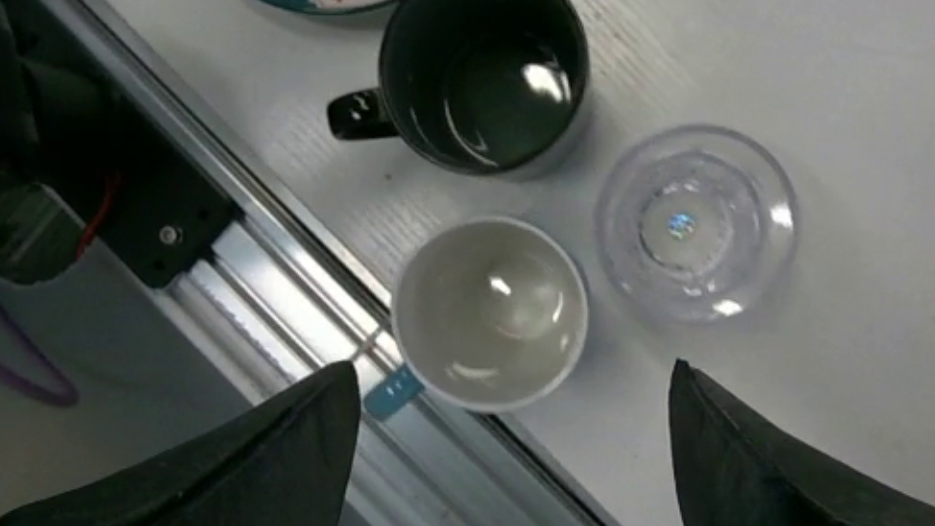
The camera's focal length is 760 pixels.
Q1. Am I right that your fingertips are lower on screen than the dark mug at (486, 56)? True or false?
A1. True.

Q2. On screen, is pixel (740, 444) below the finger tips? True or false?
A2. True.

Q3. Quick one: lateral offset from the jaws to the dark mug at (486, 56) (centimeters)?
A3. Left 2.3 centimeters.

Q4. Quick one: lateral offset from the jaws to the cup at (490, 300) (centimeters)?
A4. Left 1.8 centimeters.

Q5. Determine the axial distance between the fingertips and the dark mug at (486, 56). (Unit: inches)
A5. 10.2 inches.

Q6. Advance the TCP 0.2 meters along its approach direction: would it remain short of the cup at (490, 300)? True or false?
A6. False.

